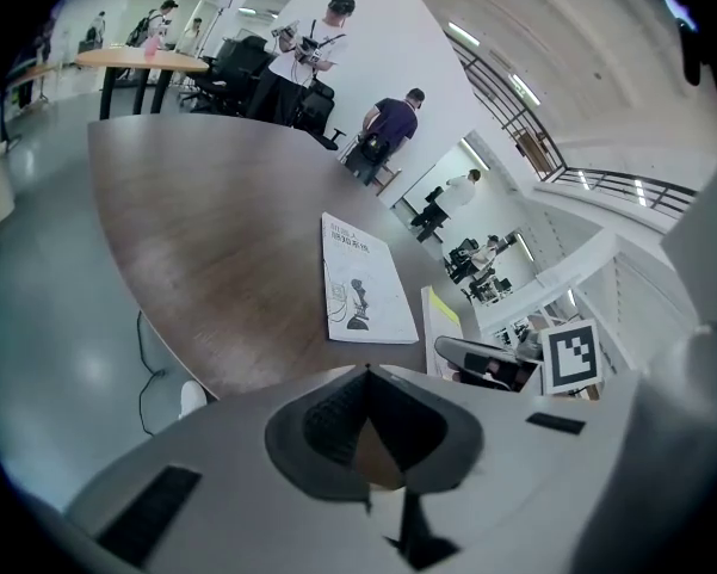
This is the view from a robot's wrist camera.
[INFO] Distance (the point at [269, 156], the table near [229, 179]): 18 centimeters
[INFO] d(the point at [308, 162], the point at [338, 140]): 236 centimeters
[INFO] the white book near [364, 283] distance from lens: 33 centimeters
